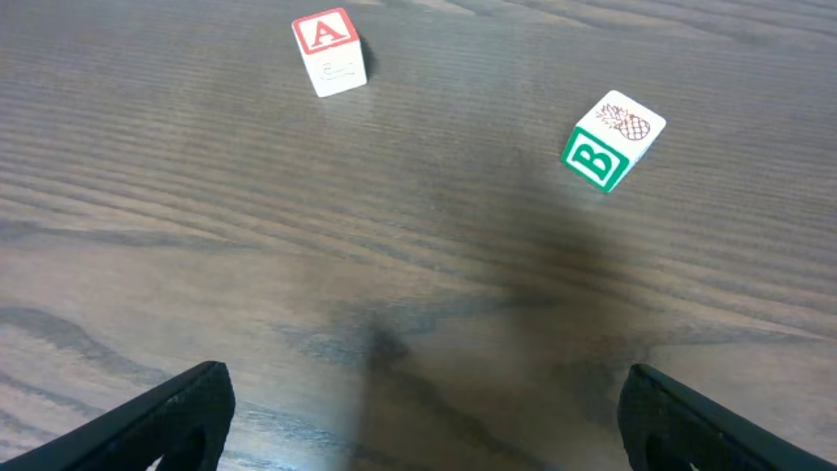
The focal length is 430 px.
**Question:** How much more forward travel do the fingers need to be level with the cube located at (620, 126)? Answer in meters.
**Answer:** Around 0.124 meters to go.

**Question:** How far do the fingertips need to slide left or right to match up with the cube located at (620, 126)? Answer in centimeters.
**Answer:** Around 9.1 centimeters to the right.

